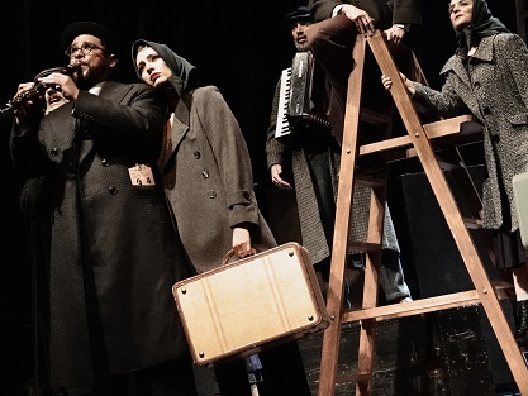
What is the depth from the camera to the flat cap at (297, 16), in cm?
668.2
